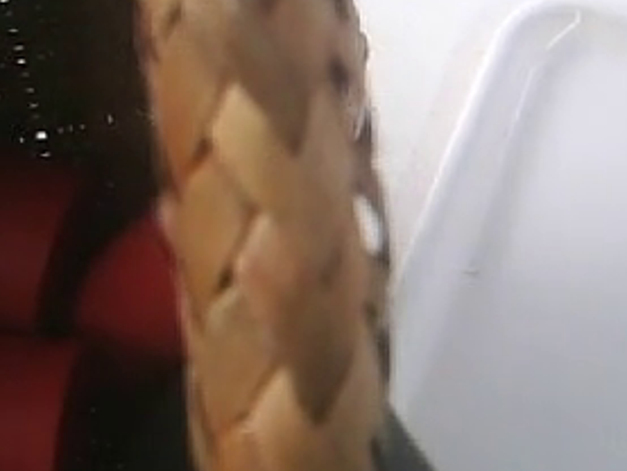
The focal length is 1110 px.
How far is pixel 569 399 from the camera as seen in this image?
1.135ft

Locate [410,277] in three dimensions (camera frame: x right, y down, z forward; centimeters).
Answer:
(3.1, 1.3, 36.3)

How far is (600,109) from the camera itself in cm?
38.6

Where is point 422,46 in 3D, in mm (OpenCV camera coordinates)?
(39, -68, 399)

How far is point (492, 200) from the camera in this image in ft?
1.226

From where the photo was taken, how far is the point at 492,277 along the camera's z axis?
14.28 inches

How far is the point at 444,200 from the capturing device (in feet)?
1.228

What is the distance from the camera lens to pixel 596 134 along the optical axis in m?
0.382

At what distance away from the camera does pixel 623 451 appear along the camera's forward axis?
0.339 meters

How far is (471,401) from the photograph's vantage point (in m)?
0.346

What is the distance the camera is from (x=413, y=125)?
386mm

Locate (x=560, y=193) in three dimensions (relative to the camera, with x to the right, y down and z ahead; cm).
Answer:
(8.2, -1.4, 37.4)
